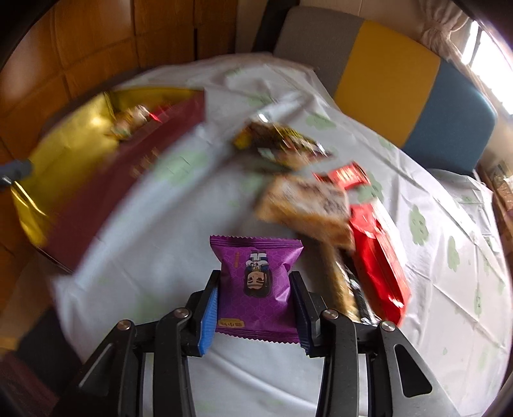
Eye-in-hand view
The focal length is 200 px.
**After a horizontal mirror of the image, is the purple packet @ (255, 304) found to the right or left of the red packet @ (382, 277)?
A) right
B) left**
A

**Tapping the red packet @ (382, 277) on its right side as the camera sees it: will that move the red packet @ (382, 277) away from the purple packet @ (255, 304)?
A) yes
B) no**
B

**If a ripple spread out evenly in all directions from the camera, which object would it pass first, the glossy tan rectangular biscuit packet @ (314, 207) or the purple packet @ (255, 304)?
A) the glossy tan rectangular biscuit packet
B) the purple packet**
B

